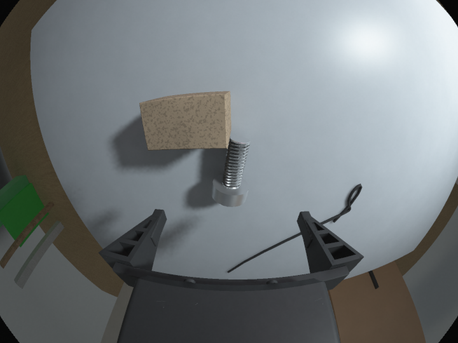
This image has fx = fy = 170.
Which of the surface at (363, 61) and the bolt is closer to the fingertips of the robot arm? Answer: The bolt
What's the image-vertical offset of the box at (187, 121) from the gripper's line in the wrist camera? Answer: 59 mm up
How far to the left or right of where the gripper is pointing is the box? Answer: 31 mm left
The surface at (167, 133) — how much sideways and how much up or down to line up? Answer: 47 mm left, 52 mm up
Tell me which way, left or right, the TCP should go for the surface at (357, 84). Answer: Right
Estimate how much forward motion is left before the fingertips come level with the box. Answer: 29 mm
